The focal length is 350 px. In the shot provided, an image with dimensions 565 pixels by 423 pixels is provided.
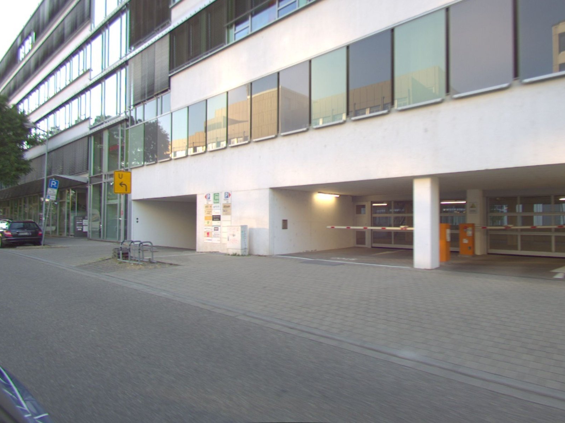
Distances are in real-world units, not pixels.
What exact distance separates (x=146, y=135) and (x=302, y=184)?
1284cm

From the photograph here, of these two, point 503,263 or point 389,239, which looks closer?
point 503,263

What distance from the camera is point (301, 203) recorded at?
1357 cm

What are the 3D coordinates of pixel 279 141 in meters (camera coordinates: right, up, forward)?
(-0.09, 2.31, 11.93)

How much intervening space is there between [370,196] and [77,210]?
72.0ft

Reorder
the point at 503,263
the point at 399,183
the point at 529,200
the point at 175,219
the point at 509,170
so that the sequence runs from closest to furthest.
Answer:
the point at 509,170 < the point at 503,263 < the point at 399,183 < the point at 529,200 < the point at 175,219

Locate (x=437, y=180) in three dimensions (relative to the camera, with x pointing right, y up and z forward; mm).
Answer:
(3995, 782, 8966)

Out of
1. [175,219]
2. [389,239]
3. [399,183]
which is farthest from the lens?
[175,219]

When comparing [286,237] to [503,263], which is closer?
[503,263]

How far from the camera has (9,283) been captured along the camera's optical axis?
8020mm

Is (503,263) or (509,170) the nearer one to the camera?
(509,170)

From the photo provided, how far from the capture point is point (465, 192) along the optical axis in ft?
42.6

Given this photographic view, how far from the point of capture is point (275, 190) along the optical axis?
40.9 feet

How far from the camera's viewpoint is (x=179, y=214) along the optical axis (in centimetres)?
2173

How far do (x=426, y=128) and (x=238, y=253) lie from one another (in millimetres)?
7180

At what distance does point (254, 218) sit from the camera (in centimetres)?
1271

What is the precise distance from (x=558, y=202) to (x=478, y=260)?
365 cm

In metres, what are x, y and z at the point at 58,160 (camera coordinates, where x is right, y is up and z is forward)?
(-17.14, 3.84, 27.47)

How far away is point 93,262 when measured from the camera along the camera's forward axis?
11453mm

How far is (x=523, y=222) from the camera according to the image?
11.8 meters

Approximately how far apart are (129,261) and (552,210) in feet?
45.5

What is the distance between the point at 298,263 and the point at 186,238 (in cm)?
1342

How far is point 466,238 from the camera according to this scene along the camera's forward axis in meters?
11.7
